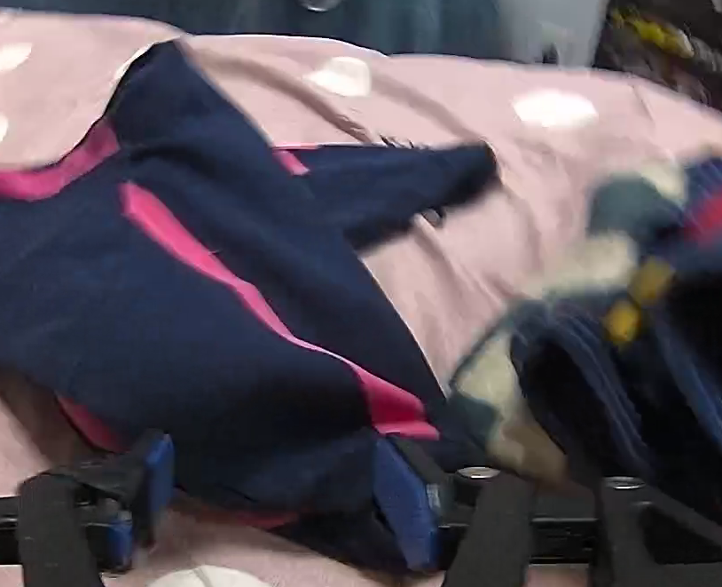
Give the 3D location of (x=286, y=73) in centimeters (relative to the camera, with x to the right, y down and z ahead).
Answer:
(-6.6, -20.3, 58.3)

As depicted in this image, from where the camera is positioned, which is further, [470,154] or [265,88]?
[265,88]

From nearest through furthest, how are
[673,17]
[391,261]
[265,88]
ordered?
1. [391,261]
2. [265,88]
3. [673,17]

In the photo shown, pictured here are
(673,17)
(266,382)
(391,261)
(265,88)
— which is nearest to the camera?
(266,382)

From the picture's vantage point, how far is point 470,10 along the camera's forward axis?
1.189m

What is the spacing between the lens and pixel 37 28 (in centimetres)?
72.1

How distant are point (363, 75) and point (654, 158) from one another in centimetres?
27.4

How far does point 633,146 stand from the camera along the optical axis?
479 mm

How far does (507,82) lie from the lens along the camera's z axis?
59.6 cm

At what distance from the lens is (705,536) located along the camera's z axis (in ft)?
0.247

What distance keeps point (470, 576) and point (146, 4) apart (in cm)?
125.5

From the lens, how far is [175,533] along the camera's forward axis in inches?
9.89

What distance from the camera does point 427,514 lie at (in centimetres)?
9.2

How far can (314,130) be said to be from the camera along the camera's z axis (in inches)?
20.46

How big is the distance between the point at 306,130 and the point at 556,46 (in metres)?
1.123

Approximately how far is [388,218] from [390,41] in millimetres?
769

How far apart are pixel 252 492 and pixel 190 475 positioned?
0.025 metres

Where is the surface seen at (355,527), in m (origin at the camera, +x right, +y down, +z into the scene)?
(-0.001, 0.094, 0.253)

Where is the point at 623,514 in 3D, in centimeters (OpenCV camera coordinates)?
(3.7, 3.0, 8.2)

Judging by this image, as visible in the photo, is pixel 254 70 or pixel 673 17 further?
pixel 673 17

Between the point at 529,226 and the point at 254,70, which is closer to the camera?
the point at 529,226

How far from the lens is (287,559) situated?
24.9cm

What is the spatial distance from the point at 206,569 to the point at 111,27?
693 millimetres
